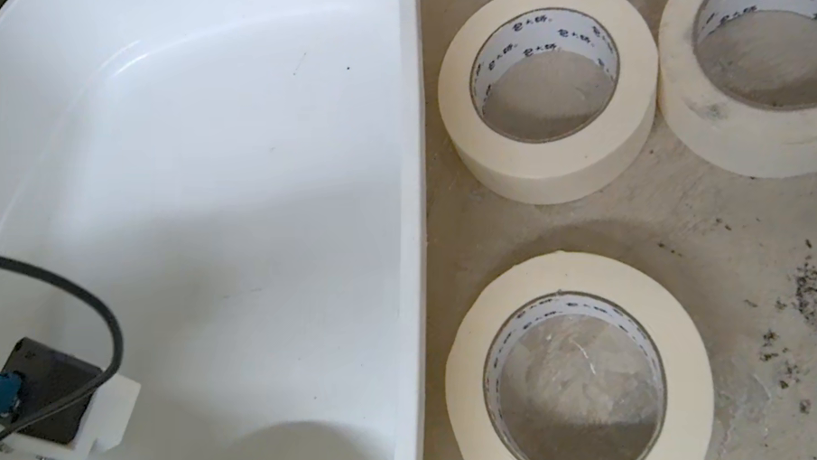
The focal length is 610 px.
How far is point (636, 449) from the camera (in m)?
0.29
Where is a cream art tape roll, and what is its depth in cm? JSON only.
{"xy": [565, 284], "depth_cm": 29.5}
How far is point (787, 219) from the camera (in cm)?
30.4
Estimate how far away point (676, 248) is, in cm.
31.7
